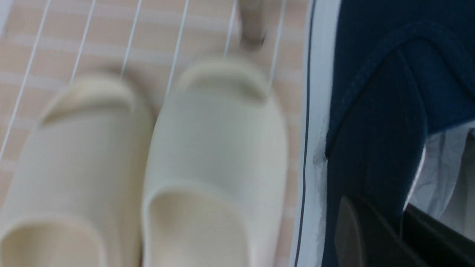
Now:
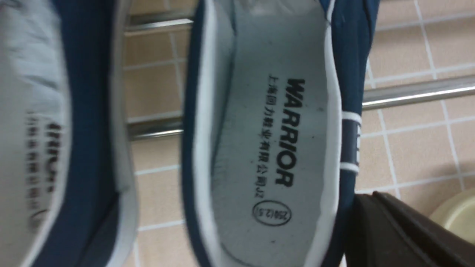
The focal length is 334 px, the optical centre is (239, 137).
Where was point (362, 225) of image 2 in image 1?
on the gripper
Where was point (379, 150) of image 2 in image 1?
out of view
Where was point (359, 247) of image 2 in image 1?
on the gripper
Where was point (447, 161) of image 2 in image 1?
out of view
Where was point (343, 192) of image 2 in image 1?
moved
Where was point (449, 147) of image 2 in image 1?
out of view
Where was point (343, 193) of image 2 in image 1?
moved
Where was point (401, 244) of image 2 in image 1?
on the gripper
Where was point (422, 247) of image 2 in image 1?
on the gripper
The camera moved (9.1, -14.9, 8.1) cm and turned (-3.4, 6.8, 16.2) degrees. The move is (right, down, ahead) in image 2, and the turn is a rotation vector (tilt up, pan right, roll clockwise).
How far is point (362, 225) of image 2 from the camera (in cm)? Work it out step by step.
Match in image 1: it moves with the camera, so can't triangulate
Depth ≈ 9.8 cm
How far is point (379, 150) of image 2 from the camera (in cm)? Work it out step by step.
Match in image 1: out of view, so can't triangulate
Depth ≈ 25.1 cm
